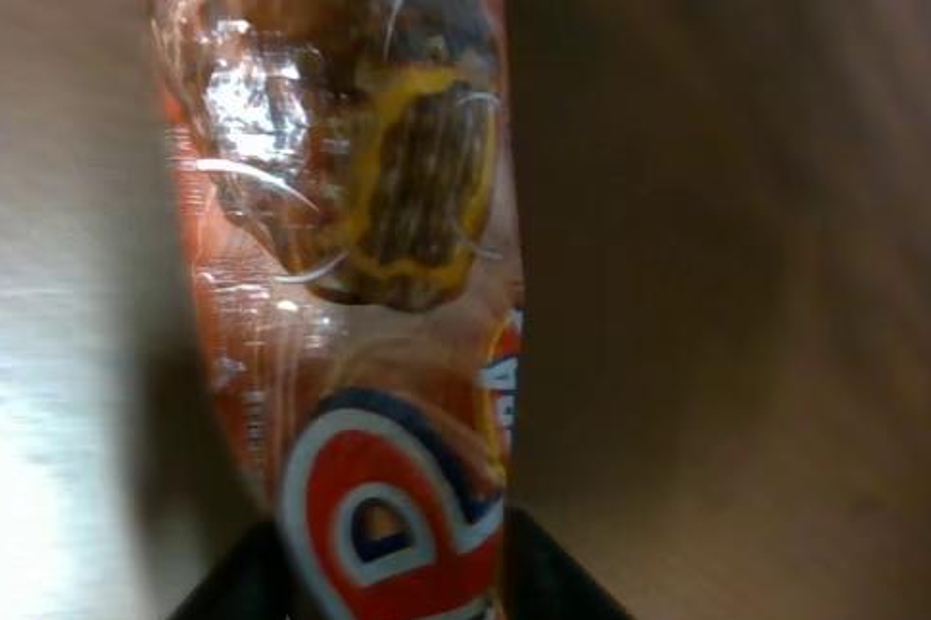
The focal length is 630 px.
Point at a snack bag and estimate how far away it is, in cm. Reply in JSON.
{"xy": [334, 96], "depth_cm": 6.6}
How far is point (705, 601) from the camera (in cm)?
12.6
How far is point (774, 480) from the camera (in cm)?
12.3
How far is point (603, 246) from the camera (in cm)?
10.3
